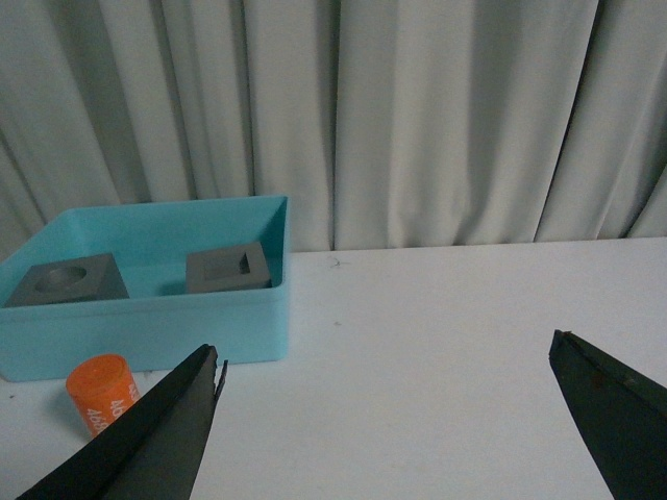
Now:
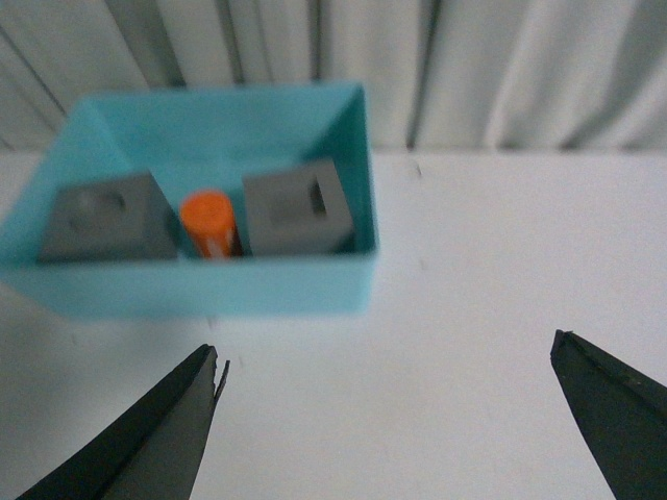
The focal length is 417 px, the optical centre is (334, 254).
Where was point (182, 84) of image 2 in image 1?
[149, 202]
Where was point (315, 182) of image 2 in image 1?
[244, 256]
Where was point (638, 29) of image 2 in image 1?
[472, 154]
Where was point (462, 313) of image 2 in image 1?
[369, 356]
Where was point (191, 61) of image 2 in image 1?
[156, 180]
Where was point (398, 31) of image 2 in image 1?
[308, 157]
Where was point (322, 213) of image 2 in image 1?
[247, 272]
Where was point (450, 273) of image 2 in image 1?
[360, 329]
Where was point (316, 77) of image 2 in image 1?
[252, 195]
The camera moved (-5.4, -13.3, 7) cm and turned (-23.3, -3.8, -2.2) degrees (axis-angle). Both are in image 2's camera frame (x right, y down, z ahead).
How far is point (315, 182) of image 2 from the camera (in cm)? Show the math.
Same point in image 1: (244, 256)
Lens distortion: small
Without the rotation = (244, 256) rotated by (23.3, 3.8, 2.2) degrees = (270, 75)
Parallax in y = 75 − 182 = -107 px
Pixels from centre = 75 − 254 = -179 px
Depth = (focal length × move down − pixels from centre × move ahead) / parallax = (417 × (-13.3) − (-179) × 7) / (-107) = (-5546.1 − (-1253)) / (-107) = -4293.1 / (-107) = 40.1 cm
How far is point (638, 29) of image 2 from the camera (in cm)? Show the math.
Same point in image 1: (472, 154)
Lens distortion: small
Without the rotation = (472, 154) rotated by (23.3, 3.8, 2.2) degrees = (546, -56)
Parallax in x = 546 − 638 = -92 px
Pixels from centre = 546 − 334 = 212 px
Depth = (focal length × move right − pixels from centre × move ahead) / parallax = (417 × (-5.4) − 212 × 7) / (-92) = (-2251.8 − 1484) / (-92) = -3735.8 / (-92) = 40.6 cm
